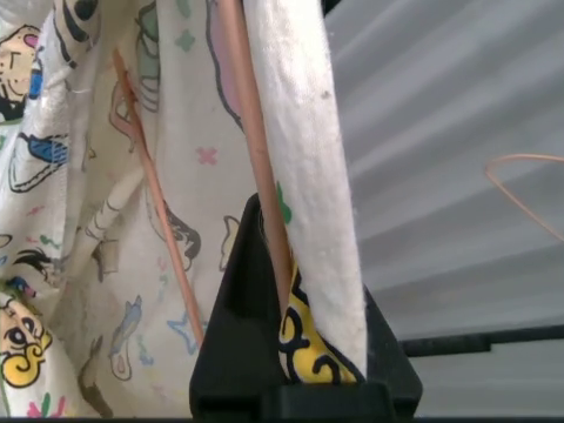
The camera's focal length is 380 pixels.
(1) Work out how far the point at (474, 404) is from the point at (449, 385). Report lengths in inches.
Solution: Somewhere around 3 in.
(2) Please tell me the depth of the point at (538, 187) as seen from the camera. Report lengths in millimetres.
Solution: Roughly 1086 mm from the viewpoint.
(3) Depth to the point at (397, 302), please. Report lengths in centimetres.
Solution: Around 143 cm.
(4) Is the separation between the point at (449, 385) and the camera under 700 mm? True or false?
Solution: False
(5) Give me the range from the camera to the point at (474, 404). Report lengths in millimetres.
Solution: It's about 1300 mm away.
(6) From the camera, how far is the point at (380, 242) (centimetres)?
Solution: Its depth is about 146 cm.
